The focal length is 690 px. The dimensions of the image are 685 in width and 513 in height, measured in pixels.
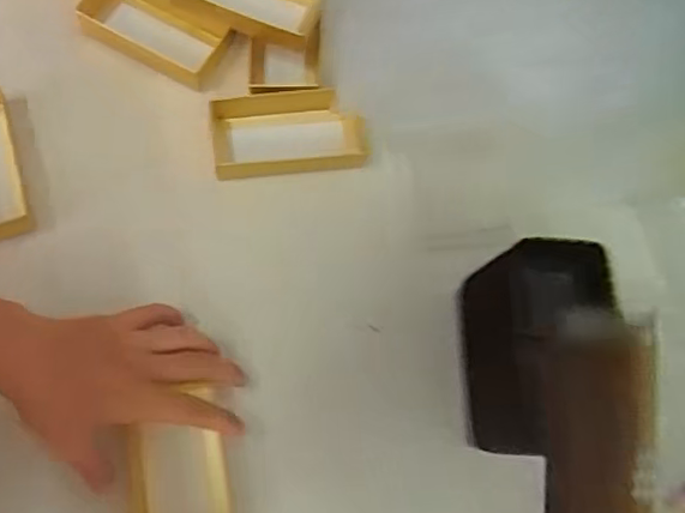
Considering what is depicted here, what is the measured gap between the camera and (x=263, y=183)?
52.4 centimetres

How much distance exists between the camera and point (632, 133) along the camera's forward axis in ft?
1.770

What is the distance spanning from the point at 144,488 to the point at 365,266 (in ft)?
0.699

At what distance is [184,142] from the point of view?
1.730 feet

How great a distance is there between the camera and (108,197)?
0.512 m

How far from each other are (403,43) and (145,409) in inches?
12.14

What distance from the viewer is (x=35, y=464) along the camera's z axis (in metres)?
0.440

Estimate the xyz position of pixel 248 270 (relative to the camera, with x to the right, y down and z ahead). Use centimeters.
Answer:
(-7.0, 1.0, 51.4)

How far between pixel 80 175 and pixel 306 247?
0.185 m

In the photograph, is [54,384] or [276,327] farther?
[276,327]

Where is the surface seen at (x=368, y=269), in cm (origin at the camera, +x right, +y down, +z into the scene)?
(1.8, 0.8, 51.6)

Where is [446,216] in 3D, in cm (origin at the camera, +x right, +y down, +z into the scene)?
(7.4, -3.0, 51.6)

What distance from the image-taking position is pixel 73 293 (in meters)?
0.491

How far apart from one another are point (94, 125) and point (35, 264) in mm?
120

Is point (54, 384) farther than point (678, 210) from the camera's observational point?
No

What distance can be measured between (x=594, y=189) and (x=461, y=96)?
0.120 m

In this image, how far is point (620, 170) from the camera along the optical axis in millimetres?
543

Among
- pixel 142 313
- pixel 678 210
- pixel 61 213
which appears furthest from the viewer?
pixel 678 210

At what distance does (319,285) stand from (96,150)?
0.671 feet

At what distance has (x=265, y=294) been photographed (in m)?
0.513

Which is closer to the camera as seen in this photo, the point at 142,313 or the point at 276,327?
the point at 142,313

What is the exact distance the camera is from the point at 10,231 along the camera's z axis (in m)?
0.471

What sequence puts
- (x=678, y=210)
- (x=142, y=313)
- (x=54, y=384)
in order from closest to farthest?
(x=54, y=384) < (x=142, y=313) < (x=678, y=210)
